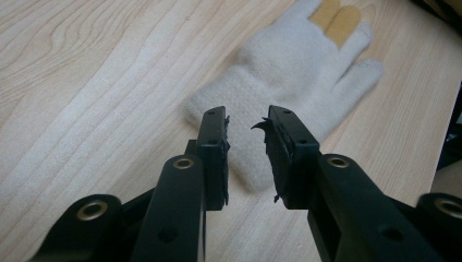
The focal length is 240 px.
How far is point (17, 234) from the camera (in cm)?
11.6
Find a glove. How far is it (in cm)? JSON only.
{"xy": [292, 72], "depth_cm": 16.1}
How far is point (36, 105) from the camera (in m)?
0.138
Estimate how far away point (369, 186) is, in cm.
6.4
